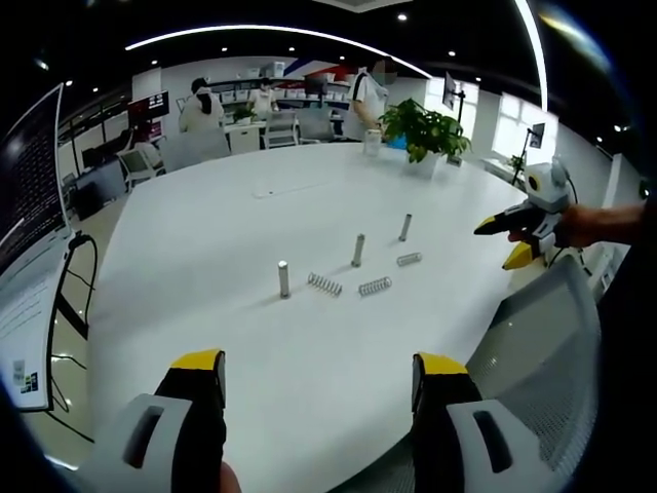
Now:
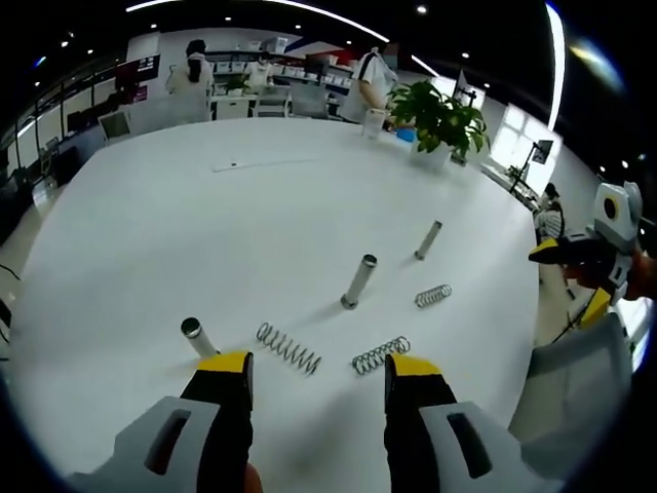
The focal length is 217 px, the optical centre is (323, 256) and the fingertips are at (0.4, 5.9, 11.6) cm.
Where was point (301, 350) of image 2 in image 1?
[331, 285]
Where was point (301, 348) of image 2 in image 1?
[331, 284]
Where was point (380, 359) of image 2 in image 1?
[373, 288]
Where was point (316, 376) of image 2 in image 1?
[338, 299]
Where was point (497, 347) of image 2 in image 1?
[461, 290]
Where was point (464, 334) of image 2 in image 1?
[432, 280]
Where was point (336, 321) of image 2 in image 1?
[349, 273]
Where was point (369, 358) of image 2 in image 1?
[367, 286]
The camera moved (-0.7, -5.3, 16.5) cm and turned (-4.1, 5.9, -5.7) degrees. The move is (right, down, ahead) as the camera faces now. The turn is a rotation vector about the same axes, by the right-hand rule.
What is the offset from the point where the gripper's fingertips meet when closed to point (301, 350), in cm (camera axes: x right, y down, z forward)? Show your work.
Same point in image 1: (331, 285)
Lens distortion: too large to triangulate
Depth ~ 15.7 cm
Right of the camera ~ -1.7 cm
Down from the camera ~ 7.3 cm
From the fingertips = (right, down, depth) - fingertips = (-1.7, 7.3, 15.7) - (0.4, 5.9, 11.6) = (-2.1, 1.4, 4.1) cm
Between the fingers? no
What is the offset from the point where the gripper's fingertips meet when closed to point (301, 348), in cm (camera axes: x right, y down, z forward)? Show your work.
Same point in image 1: (331, 284)
Lens distortion: too large to triangulate
Depth ~ 15.8 cm
Right of the camera ~ -1.7 cm
Down from the camera ~ 7.2 cm
From the fingertips = (right, down, depth) - fingertips = (-1.7, 7.2, 15.8) - (0.4, 5.9, 11.6) = (-2.1, 1.3, 4.2) cm
Between the fingers? no
